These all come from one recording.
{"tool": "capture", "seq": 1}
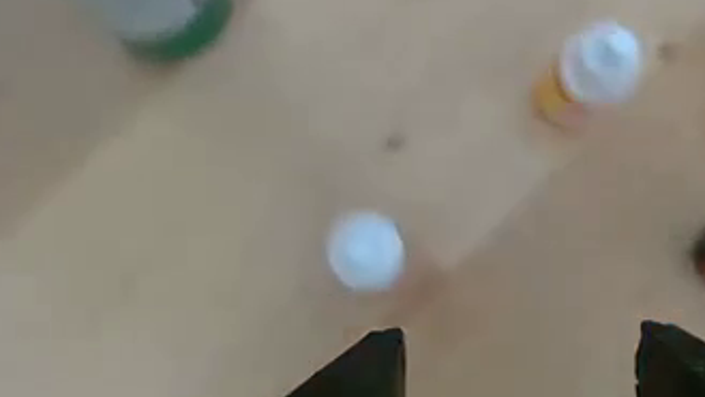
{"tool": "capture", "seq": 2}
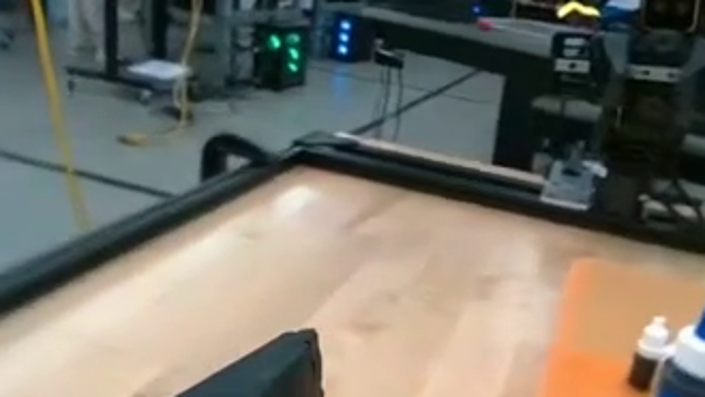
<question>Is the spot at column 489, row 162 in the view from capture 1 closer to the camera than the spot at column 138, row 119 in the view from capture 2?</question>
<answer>yes</answer>
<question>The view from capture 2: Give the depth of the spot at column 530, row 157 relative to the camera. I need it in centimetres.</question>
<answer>approx. 112.9 cm</answer>
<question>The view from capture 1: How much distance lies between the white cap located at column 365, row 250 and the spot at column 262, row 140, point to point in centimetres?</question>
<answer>approx. 4.3 cm</answer>
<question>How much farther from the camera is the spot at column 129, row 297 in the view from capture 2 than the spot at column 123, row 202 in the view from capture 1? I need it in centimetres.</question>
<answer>29.3 cm</answer>
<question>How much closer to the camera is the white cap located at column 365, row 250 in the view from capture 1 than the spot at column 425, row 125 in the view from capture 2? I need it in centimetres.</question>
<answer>348.8 cm</answer>
